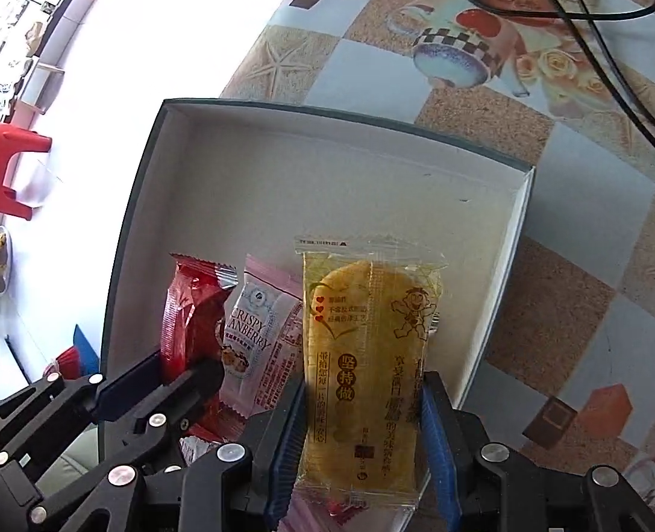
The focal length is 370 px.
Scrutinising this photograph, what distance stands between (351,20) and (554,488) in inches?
10.20

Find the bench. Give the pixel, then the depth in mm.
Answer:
(601, 249), 153 mm

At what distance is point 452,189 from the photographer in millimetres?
179

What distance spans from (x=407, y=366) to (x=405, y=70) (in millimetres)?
166

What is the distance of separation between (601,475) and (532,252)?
0.418 ft

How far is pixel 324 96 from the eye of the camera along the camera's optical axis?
0.686 ft

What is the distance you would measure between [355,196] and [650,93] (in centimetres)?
19.3

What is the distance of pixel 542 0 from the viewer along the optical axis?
16.2cm

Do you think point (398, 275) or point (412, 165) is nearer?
point (398, 275)

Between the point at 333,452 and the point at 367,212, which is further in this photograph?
the point at 367,212

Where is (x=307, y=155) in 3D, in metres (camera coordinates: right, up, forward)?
(-0.012, 0.063, 0.207)

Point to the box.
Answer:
(505, 249)

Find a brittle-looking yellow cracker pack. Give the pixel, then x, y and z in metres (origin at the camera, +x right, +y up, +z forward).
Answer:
(364, 357), at (0.012, -0.029, 0.116)

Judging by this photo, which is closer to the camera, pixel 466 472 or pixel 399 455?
pixel 466 472

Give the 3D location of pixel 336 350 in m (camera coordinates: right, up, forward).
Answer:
(0.003, -0.027, 0.117)

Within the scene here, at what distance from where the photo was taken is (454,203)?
179mm

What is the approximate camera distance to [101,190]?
1.117 metres

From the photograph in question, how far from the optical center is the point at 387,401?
11.6cm

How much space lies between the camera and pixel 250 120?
0.207 meters

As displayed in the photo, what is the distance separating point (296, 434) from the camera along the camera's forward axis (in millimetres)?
102
